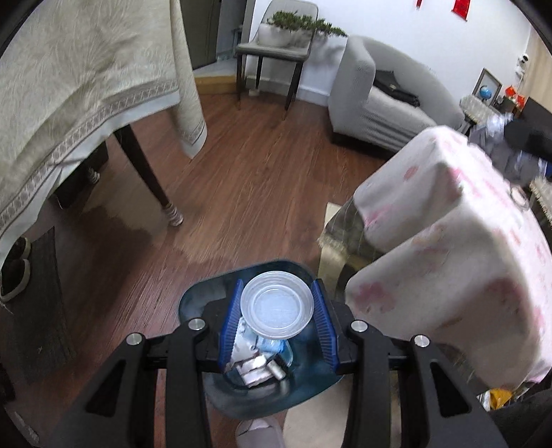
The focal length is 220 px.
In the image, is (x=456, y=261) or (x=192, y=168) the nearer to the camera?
(x=456, y=261)

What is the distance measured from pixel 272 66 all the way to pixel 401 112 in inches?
41.05

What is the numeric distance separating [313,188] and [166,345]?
868 mm

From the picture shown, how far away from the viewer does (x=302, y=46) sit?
1.058 metres

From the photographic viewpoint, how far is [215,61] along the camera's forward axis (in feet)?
6.826

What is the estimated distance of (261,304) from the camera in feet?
0.390

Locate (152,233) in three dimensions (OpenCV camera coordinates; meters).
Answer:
(-0.415, 0.031, 0.646)

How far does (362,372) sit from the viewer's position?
5.1 centimetres

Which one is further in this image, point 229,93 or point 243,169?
point 229,93

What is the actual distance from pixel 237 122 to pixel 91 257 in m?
0.999

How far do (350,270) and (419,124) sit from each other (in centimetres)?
93.9

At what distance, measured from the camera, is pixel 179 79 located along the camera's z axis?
0.308m

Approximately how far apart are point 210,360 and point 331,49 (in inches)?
68.33

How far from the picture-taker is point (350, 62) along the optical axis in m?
0.783

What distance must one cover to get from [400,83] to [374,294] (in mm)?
1463

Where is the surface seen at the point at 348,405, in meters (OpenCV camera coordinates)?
(0.199, 0.497, 0.418)

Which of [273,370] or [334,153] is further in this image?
[334,153]

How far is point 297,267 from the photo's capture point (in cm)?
35.0

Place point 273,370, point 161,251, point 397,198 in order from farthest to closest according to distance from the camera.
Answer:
point 161,251 > point 273,370 > point 397,198

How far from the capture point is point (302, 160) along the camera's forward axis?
0.991 m

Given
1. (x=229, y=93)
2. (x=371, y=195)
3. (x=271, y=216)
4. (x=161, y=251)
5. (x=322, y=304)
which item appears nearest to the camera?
(x=322, y=304)

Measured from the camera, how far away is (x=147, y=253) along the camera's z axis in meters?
0.604

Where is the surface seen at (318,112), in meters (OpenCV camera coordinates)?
(0.299, -0.798, 1.392)
